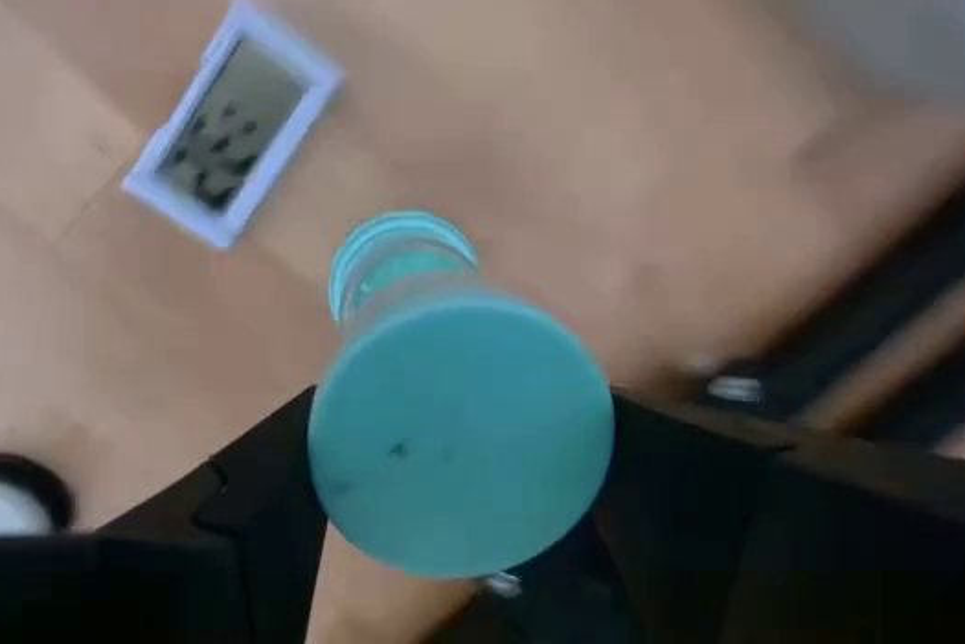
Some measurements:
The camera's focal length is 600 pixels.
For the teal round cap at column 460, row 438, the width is 4 cm.
